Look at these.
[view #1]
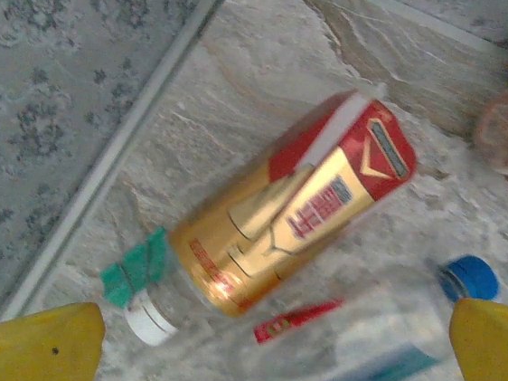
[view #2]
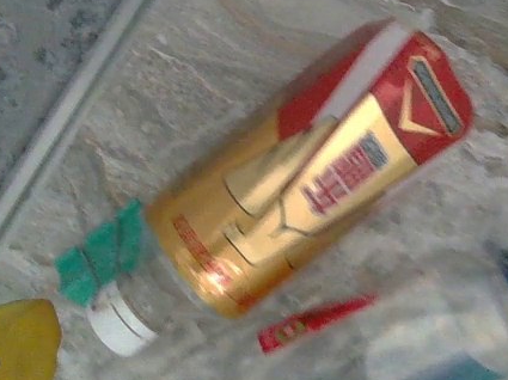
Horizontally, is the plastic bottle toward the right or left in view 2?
right
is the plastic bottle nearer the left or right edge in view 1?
right
